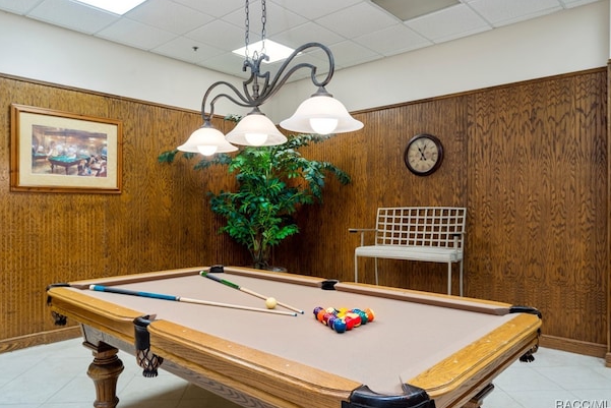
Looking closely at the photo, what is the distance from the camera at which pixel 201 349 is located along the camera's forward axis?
4.30 feet

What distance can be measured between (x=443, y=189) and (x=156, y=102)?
3.27m

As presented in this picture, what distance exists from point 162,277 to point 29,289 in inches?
69.1

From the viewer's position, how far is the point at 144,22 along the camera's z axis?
147 inches

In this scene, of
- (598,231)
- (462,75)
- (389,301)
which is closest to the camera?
(389,301)

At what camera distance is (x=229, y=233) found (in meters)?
5.03

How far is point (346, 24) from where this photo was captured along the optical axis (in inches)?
150

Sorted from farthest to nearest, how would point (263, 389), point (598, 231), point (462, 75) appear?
point (462, 75), point (598, 231), point (263, 389)

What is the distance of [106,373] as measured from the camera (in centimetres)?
234

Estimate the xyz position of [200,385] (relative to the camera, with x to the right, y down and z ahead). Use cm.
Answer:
(-37, 64, 146)

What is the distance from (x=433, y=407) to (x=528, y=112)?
3.53 metres

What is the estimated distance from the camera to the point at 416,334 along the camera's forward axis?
1.54m

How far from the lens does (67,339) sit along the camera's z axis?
153 inches

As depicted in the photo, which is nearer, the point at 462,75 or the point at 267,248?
the point at 462,75

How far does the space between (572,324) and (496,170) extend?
4.84 feet

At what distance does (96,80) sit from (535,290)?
4634mm

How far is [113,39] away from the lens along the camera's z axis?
4126 mm

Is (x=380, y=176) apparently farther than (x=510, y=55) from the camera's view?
Yes

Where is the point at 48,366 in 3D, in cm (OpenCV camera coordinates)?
(-200, 126, 322)

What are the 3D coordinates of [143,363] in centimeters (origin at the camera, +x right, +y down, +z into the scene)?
(-61, 61, 157)

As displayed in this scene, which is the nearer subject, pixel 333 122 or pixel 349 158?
pixel 333 122

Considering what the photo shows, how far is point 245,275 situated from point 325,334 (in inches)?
56.6

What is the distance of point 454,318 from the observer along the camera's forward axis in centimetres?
174
